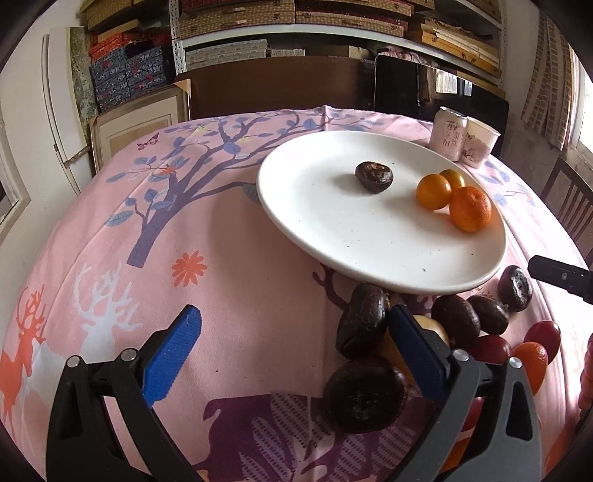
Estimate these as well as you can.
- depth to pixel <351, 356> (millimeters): 105
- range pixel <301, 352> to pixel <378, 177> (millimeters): 177
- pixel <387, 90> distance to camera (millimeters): 801
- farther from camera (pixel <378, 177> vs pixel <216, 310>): pixel <378, 177>
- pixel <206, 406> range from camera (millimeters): 100
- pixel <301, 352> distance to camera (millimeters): 125
